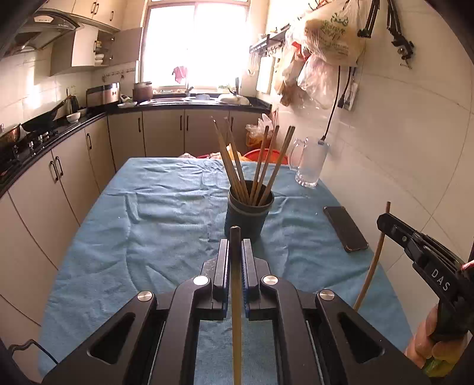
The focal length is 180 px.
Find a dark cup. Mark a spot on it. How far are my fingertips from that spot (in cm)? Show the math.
Where the fingertips would meet: at (235, 244), depth ≈ 13.1 cm
Dark cup: at (249, 218), depth ≈ 30.9 cm
Forward = object depth − fingertip depth = 30.9 − 13.1 = 17.8 cm
Right of the fingertips ≈ 2.3 cm
Down from the fingertips ≈ 0.2 cm
Distance = √(forward² + right² + down²) = √(17.8² + 2.3² + 0.2²) = 17.9 cm
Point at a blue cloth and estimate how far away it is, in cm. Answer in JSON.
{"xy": [148, 234], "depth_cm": 33.5}
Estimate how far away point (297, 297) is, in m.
0.07
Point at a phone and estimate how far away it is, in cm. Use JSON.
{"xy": [348, 232], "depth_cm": 40.4}
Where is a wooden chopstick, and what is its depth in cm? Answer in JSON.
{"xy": [290, 131], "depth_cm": 30.5}
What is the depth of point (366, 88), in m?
0.44
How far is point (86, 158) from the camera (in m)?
0.99
